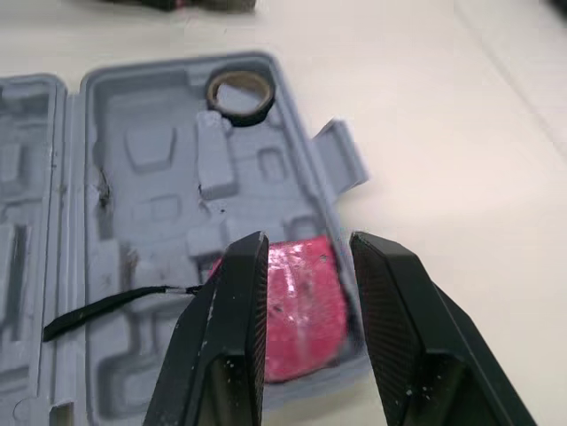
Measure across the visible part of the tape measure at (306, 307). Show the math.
Real size ≈ 5.8 cm
Edge pixels: (305, 375), (309, 239)
Apparent size = √((309 - 305)² + (375 - 239)²) = 136 px
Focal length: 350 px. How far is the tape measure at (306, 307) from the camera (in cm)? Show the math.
Depth = focal length · real size / apparent size = 350 · 5.8 / 136 = 14.9 cm
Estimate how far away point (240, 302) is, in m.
0.066
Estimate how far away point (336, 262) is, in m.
0.164
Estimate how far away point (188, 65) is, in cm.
21.6
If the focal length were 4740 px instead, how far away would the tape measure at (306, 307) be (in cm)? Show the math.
Depth = focal length · real size / apparent size = 4740 · 5.8 / 136 = 202.1 cm
